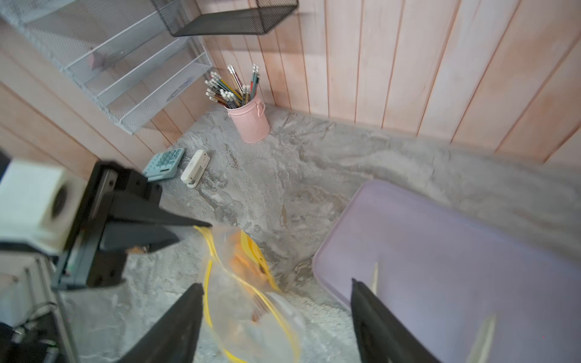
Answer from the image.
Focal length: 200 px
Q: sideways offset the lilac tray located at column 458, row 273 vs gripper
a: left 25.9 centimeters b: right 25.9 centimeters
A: b
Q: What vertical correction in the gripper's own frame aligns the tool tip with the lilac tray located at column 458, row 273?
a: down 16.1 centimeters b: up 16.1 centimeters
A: a
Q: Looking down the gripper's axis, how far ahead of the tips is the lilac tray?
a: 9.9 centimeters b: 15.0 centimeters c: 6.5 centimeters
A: b
